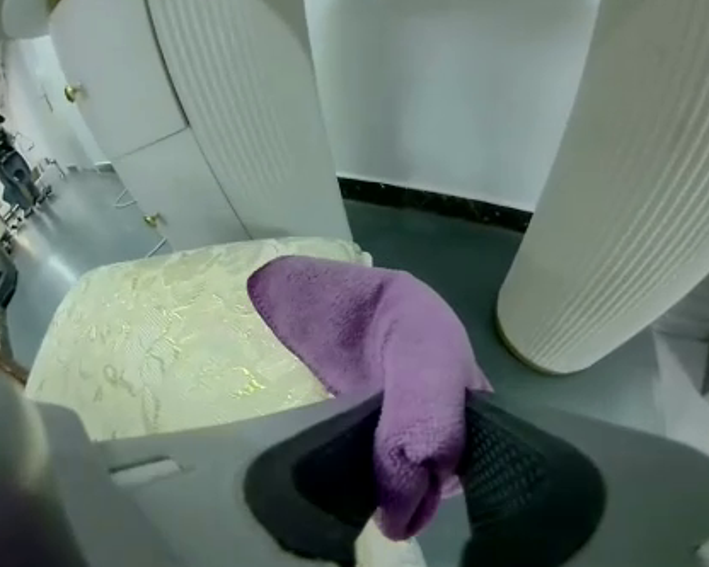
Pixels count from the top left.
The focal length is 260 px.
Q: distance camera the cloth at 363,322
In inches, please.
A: Close to 5.0 inches.
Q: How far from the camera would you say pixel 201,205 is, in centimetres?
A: 36.5 centimetres, roughly.
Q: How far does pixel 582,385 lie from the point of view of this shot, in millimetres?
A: It's roughly 399 millimetres from the lens.
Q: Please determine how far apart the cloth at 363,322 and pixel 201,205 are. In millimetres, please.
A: Looks like 358 millimetres.
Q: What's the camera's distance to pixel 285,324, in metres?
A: Estimated at 0.146 metres.
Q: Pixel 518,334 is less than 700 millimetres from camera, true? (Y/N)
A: Y
